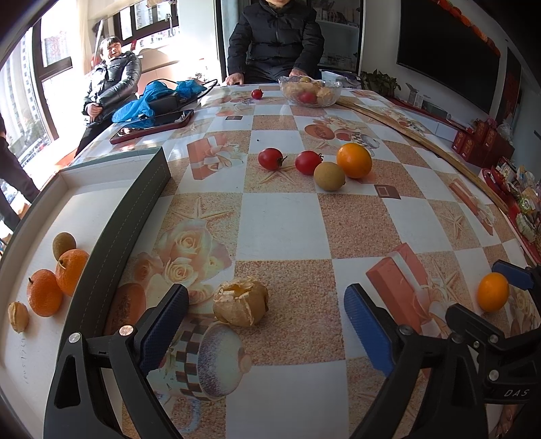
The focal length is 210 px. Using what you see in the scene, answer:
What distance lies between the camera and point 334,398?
0.077 m

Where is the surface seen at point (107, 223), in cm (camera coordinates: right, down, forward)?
(-10.2, -0.5, 10.5)

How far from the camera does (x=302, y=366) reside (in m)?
0.090

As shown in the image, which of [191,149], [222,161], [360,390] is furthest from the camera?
[191,149]

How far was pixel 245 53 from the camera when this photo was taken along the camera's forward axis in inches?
34.26

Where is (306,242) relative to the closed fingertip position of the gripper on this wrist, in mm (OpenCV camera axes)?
(28, -26, 10)

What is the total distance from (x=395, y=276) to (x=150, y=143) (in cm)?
33.7

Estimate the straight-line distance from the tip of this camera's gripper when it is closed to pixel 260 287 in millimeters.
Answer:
36

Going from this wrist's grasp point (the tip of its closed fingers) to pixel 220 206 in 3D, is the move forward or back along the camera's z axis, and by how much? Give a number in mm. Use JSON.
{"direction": "forward", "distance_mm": 33}

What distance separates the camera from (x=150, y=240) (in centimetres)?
14.2

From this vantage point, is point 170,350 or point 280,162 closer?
point 170,350

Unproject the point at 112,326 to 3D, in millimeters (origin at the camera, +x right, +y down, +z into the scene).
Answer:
(-100, 63, 98)

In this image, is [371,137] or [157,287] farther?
[371,137]

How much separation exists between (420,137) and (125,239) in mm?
424

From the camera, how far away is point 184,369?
0.087m

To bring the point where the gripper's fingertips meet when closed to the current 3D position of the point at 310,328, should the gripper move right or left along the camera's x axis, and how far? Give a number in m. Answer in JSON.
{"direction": "right", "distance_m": 0.025}

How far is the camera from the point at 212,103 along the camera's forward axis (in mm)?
359

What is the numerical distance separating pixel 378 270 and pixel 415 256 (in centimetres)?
4.1

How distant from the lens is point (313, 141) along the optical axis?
0.766 ft

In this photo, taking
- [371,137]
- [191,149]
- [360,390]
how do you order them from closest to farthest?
1. [360,390]
2. [191,149]
3. [371,137]

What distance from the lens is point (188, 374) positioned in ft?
0.280

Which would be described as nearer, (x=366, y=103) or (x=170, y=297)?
(x=170, y=297)

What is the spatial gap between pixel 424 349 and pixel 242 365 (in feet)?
0.280

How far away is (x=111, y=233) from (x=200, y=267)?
0.066m

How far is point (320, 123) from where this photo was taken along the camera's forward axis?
278 mm

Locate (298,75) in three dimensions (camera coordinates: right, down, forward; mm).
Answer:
(163, -772, 811)

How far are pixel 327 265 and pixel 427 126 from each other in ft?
8.067
